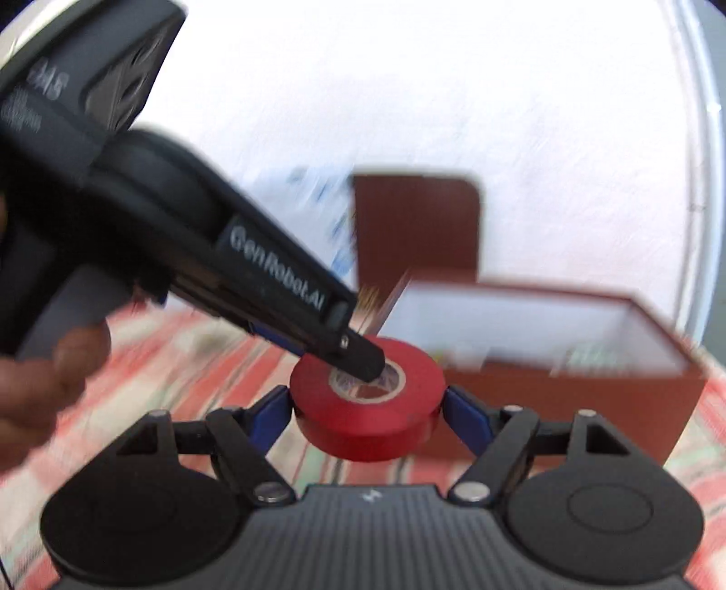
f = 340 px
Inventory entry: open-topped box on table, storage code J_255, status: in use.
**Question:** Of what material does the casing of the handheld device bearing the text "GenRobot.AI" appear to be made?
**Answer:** Hard plastic

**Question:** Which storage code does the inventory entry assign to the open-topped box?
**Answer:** The inventory entry assigns the storage code J_255 to the box.

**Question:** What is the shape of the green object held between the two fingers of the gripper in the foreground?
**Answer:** The object held between the gripper's fingers is round, but it is red rather than green.

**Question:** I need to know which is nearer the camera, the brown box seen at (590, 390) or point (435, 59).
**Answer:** the brown box seen at (590, 390)

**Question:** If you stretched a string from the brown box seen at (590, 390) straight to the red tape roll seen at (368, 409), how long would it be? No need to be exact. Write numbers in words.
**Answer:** sixteen centimetres

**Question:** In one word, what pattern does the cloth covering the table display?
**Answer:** Striped

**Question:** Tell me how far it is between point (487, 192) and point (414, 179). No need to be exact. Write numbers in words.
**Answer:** twelve centimetres

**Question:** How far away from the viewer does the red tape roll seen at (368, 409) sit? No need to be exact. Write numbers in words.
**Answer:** twelve centimetres

